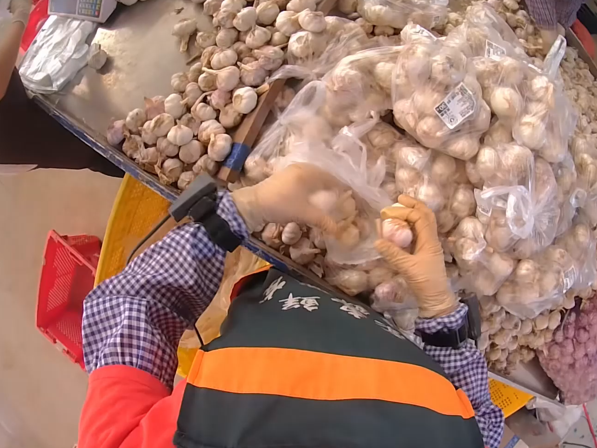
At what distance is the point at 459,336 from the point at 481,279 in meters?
0.115

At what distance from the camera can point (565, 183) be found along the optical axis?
304 mm

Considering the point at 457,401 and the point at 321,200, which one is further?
the point at 321,200

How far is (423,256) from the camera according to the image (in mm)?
325

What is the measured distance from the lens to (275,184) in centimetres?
36.1

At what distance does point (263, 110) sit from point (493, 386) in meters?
1.100

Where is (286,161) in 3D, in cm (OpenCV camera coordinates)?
(-1.8, -9.1, 40.5)

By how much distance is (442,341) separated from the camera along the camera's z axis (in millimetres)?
328

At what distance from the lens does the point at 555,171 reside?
0.312 metres

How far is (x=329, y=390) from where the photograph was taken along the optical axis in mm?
186

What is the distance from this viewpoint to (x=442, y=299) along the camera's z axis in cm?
31.9

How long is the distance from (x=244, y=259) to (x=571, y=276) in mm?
769

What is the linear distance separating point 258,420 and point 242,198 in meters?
0.247

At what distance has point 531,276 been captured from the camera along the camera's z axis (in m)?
0.326

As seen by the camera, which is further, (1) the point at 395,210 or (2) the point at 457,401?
(1) the point at 395,210

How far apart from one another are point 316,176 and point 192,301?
9.04 inches

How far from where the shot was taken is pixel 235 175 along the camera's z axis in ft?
1.498

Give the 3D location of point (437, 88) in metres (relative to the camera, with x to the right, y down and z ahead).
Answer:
(0.169, -0.173, 0.296)

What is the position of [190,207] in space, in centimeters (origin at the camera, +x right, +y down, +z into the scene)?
(-13.2, -2.1, 33.0)

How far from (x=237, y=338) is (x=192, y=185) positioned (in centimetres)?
20.2
